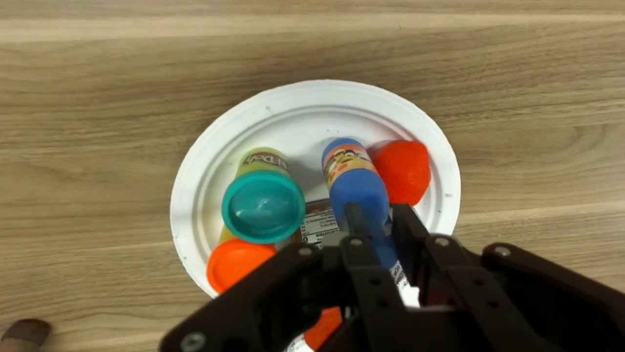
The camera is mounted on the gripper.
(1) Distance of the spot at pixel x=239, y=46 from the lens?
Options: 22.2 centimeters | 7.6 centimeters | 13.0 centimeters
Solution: 22.2 centimeters
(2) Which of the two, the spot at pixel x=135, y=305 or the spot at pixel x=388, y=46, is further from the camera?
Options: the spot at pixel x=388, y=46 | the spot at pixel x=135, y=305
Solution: the spot at pixel x=135, y=305
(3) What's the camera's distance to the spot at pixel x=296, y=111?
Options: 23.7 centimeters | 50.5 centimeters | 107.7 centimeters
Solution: 23.7 centimeters
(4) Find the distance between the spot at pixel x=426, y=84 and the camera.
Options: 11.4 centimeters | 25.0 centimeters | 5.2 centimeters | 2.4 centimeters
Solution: 25.0 centimeters
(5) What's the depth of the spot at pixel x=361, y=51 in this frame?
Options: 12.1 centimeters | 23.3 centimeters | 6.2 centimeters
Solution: 23.3 centimeters
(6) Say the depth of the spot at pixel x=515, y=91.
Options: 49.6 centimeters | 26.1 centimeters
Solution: 26.1 centimeters
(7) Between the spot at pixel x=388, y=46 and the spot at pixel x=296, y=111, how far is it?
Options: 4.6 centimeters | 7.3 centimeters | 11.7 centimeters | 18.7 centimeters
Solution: 7.3 centimeters
